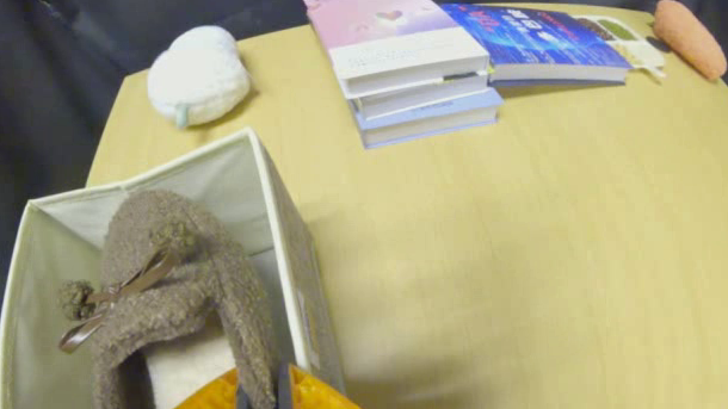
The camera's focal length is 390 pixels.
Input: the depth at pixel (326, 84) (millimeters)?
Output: 517 mm
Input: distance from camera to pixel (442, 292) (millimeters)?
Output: 347 mm
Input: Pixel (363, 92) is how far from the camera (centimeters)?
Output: 39 cm
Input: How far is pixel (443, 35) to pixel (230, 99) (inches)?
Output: 11 in
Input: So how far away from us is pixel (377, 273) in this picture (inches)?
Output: 14 in
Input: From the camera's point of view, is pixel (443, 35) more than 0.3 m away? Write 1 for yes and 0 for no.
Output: 1
